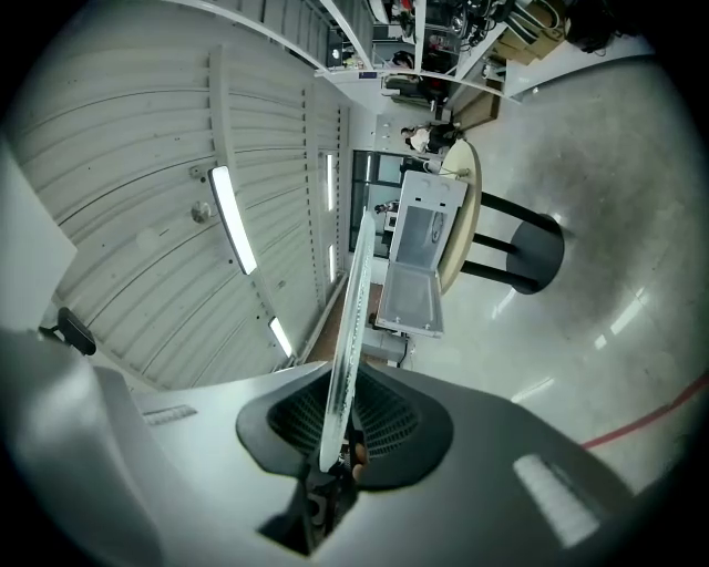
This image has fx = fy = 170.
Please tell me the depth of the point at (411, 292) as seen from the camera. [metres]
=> 0.71 meters
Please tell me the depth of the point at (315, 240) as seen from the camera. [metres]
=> 4.51 meters
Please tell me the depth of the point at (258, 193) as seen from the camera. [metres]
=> 2.23 meters
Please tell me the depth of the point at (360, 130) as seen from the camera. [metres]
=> 3.93 meters
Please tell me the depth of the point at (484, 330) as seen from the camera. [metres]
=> 1.41 meters
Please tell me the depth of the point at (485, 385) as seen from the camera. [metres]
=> 1.12 meters
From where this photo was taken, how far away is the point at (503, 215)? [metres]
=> 1.34 meters
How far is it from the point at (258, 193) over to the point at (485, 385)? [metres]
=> 3.69 meters
